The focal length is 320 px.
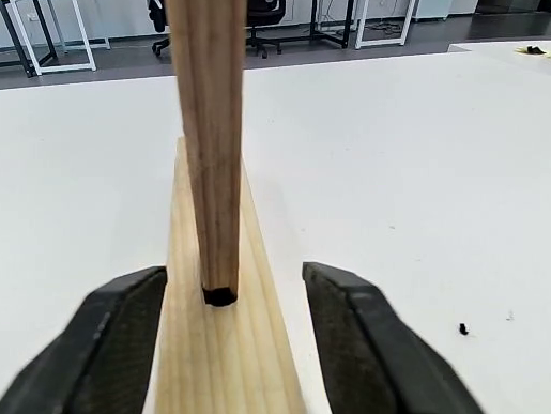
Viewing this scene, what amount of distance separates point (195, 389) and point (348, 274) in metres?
0.055

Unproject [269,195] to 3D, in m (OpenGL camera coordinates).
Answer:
(-0.005, 0.007, -0.213)

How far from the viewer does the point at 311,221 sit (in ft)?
0.629

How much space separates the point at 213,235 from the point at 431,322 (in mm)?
104

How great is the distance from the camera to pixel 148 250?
0.561 feet

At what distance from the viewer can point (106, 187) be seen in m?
0.217

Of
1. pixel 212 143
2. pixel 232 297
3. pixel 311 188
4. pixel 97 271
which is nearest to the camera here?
pixel 212 143

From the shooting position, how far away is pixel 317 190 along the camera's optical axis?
0.217 meters

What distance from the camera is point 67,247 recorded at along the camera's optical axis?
170mm

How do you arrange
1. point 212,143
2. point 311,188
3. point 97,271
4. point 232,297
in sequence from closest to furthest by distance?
point 212,143 < point 232,297 < point 97,271 < point 311,188

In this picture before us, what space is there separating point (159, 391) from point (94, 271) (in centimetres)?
9.4

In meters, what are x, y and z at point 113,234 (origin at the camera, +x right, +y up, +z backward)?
(-0.094, -0.016, -0.180)

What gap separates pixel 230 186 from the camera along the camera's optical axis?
0.082m

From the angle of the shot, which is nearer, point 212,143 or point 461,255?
point 212,143

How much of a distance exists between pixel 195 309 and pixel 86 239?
107 mm

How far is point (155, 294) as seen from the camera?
0.289 ft

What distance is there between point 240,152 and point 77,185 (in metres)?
0.191

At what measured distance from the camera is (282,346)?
100 millimetres

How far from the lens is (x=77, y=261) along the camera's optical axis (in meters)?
0.162

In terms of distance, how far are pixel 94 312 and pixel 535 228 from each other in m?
0.223

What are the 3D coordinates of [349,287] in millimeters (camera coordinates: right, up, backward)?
(17, -18, -73)

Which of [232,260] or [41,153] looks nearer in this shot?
[232,260]

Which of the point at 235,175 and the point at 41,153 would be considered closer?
the point at 235,175
